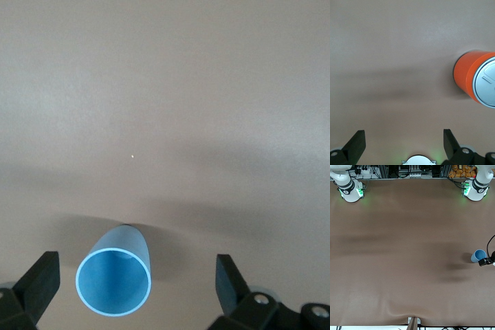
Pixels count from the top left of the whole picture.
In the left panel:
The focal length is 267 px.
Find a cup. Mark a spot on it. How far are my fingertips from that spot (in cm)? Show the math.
Where the fingertips would meet: at (138, 268), depth ~ 16.4 cm
Cup: at (114, 278), depth ~ 34.4 cm
Ahead = object depth - fingertip depth = 34.4 - 16.4 = 18.0 cm
Right of the fingertips ~ -4.2 cm
Down from the fingertips ~ 8.1 cm
Distance = sqrt(ahead**2 + right**2 + down**2) = sqrt(18.0**2 + (-4.2)**2 + 8.1**2) = 20.2 cm
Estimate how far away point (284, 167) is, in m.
0.365
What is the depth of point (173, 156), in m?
0.363
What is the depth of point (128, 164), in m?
0.364
